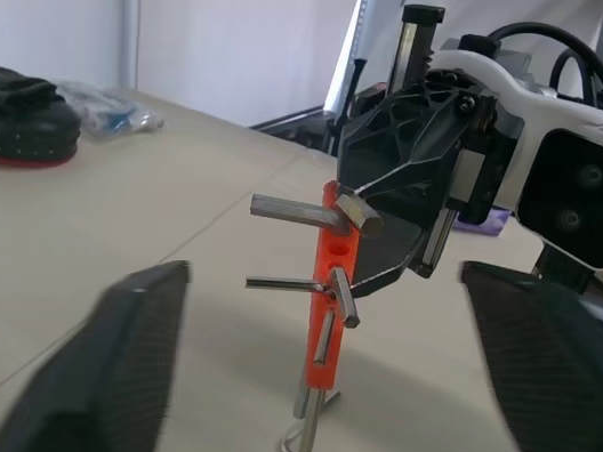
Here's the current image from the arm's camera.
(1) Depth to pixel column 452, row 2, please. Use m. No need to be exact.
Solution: 0.80 meters.
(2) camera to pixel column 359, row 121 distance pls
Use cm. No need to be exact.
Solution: 13 centimeters.
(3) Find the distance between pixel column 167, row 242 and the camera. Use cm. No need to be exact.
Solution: 43 centimeters.
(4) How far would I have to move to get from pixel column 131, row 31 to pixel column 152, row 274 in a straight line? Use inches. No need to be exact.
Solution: 43 inches.
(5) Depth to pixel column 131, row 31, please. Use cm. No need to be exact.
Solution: 102 centimeters.
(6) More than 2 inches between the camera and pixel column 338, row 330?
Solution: Yep.
